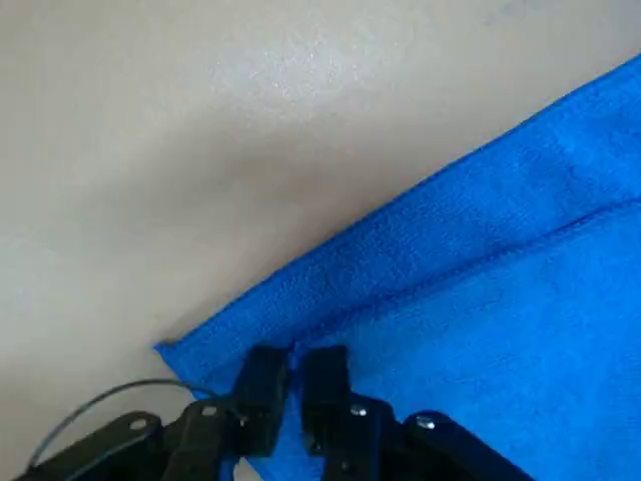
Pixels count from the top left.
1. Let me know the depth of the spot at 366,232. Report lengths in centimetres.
around 16.0 centimetres
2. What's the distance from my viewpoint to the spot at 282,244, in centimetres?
around 16.1 centimetres
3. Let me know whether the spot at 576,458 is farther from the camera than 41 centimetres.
no
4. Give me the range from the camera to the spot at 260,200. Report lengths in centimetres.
around 15.7 centimetres
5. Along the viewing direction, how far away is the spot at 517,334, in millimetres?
around 170 millimetres
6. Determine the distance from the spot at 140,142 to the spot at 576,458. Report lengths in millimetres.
around 245 millimetres
